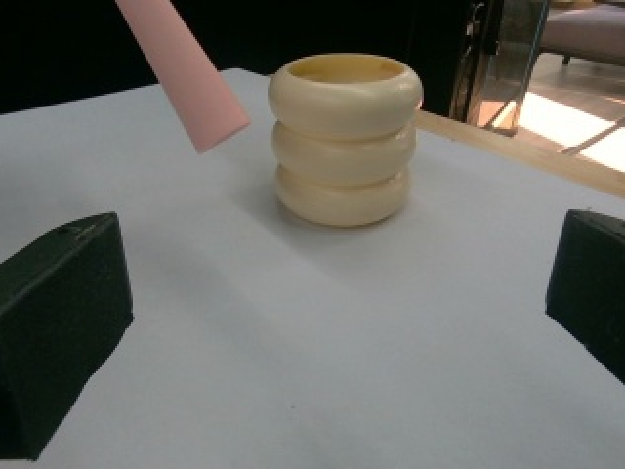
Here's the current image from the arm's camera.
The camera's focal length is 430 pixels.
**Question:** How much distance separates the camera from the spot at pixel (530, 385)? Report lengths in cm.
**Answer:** Estimated at 19.6 cm.

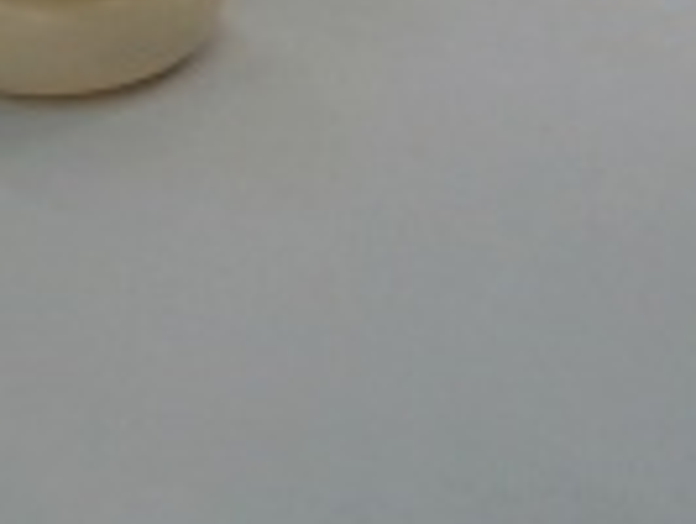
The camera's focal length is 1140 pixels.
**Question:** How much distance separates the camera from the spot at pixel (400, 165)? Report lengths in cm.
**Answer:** Estimated at 30.8 cm.

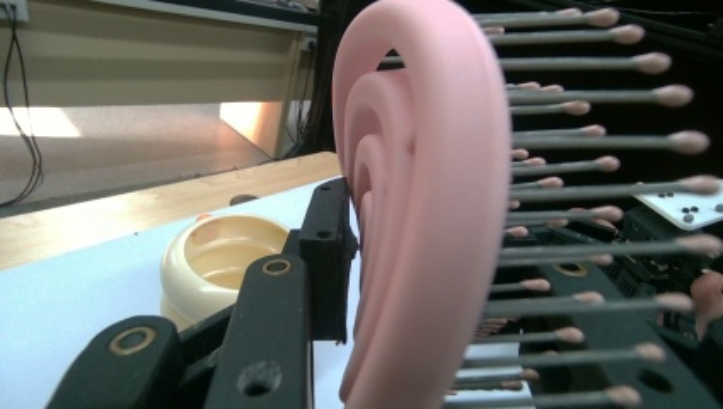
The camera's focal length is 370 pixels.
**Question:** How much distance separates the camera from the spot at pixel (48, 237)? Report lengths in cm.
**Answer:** Estimated at 36.4 cm.

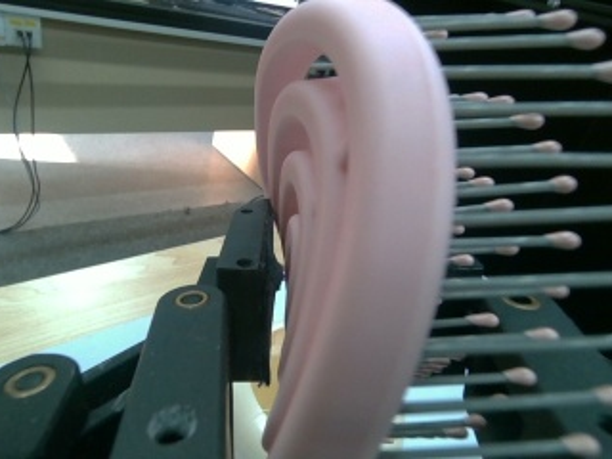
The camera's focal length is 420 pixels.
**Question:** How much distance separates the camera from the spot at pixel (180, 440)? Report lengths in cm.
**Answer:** Estimated at 5.0 cm.

